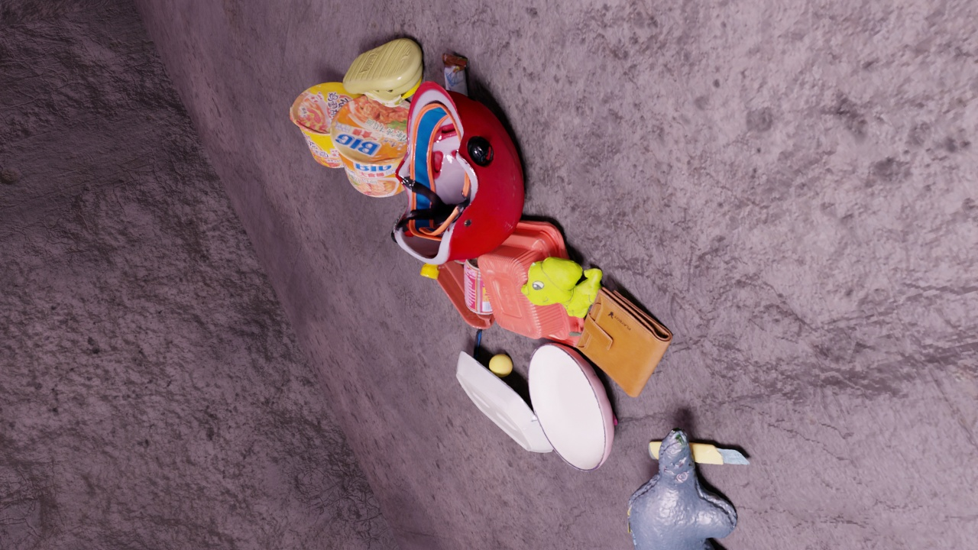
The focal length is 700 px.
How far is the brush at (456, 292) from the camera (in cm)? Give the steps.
Opposite edges: (444, 263), (485, 329)
True span parallel to the image plane ≈ 13.2 cm
Span in pixels = √((485 − 444)² + (329 − 263)²) = 78 px
Depth = focal length × true span / span in pixels = 700 × 13.2 / 78 = 118.5 cm
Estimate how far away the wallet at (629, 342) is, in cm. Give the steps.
Opposite edges: (586, 316), (656, 367)
True span parallel to the image plane ≈ 10.9 cm
Span in pixels = √((656 − 586)² + (367 − 316)²) = 87 px
Depth = focal length × true span / span in pixels = 700 × 10.9 / 87 = 87.7 cm
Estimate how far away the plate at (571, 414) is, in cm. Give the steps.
Opposite edges: (541, 345), (600, 466)
True span parallel to the image plane ≈ 19.6 cm
Span in pixels = √((600 − 541)² + (466 − 345)²) = 135 px
Depth = focal length × true span / span in pixels = 700 × 19.6 / 135 = 101.6 cm
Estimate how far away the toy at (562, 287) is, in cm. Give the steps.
Opposite edges: (527, 272), (597, 295)
True span parallel to the image plane ≈ 9.4 cm
Span in pixels = √((597 − 527)² + (295 − 272)²) = 74 px
Depth = focal length × true span / span in pixels = 700 × 9.4 / 74 = 88.9 cm
